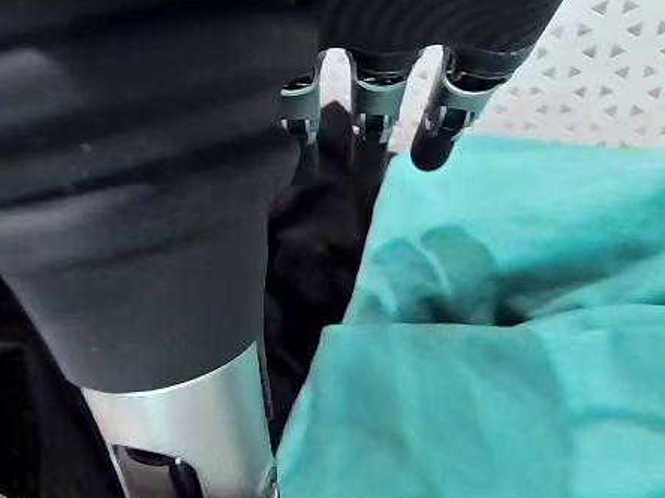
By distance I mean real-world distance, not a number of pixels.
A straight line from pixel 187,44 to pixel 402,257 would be 16.6 cm long.
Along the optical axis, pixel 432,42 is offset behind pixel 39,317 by 2.6 cm.
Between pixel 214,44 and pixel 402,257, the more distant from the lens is pixel 402,257.
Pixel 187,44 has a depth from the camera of 4.2 cm.
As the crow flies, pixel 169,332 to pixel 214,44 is 3.5 cm.
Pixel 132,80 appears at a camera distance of 4.1 cm.
